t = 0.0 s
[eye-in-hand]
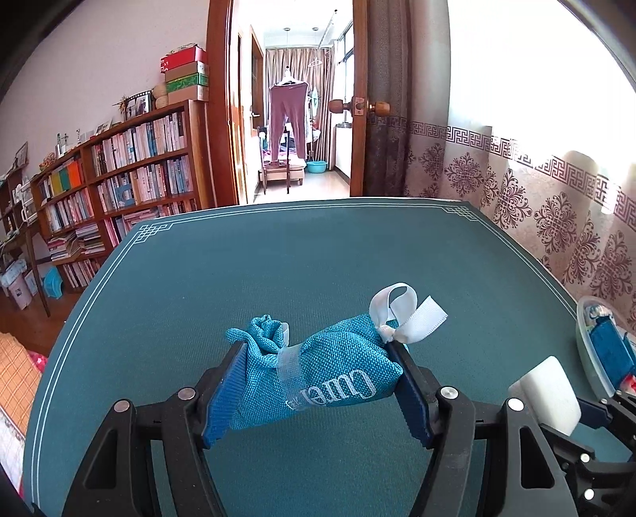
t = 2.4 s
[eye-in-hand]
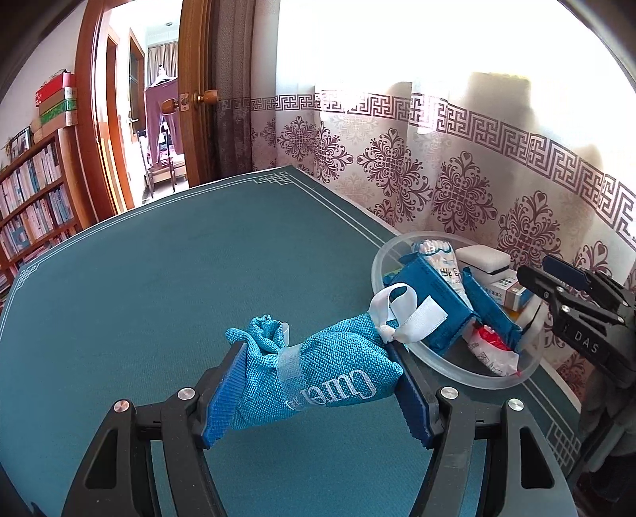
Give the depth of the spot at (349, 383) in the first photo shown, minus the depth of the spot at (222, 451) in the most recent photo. -48 millimeters
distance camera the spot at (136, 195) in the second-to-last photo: 1060 millimeters
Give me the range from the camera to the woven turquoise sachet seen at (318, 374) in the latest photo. 95 millimeters
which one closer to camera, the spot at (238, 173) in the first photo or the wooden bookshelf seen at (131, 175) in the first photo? The wooden bookshelf seen at (131, 175) in the first photo
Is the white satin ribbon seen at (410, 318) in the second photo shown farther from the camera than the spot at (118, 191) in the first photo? No
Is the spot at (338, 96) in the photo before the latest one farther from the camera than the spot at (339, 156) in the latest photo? Yes
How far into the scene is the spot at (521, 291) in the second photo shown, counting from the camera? 193 millimeters
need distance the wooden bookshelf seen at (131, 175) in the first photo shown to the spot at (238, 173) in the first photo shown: 677 millimeters
